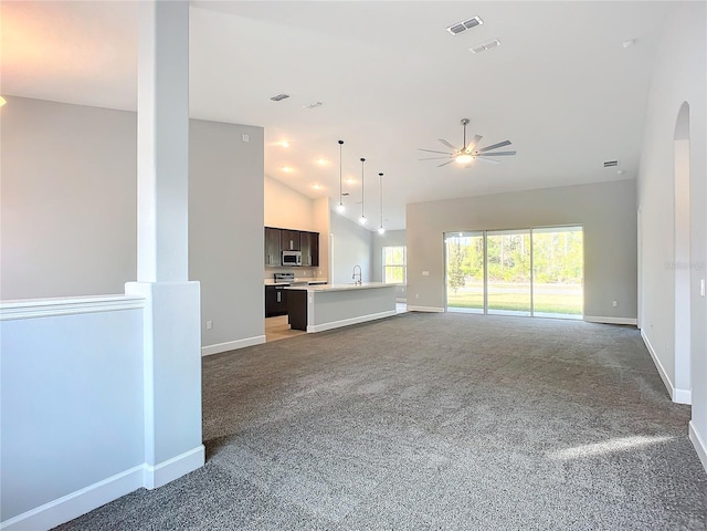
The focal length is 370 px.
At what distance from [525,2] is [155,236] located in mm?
3586

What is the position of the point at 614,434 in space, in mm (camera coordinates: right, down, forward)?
(1943, 1253, 2775)

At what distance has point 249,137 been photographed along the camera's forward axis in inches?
236

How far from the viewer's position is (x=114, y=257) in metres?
4.73

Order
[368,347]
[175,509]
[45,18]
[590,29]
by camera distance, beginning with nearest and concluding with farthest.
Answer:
[175,509], [45,18], [590,29], [368,347]

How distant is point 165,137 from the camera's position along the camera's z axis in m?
2.30

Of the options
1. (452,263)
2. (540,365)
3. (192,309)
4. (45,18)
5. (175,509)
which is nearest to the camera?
(175,509)

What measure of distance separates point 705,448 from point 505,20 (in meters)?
3.71

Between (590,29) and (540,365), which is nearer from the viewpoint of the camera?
(590,29)

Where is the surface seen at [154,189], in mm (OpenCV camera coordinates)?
(-1201, -456, 2248)

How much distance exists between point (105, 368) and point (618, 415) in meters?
3.81

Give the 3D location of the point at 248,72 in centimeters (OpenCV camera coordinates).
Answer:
(-120, -220, 425)

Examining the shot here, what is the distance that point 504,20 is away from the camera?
3.51 metres

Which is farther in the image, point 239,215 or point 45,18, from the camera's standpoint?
point 239,215

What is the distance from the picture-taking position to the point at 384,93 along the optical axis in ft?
16.5

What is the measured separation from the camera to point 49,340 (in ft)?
6.08

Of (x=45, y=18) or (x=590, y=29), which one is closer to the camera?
(x=45, y=18)

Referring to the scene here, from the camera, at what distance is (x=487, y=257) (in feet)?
31.9

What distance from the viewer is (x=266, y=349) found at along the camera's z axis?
5.73 metres

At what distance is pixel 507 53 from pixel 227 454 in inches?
184

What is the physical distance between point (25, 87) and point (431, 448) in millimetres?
5347

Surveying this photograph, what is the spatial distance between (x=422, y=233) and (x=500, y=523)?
9173 mm

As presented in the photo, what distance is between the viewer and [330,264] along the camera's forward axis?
11664 millimetres
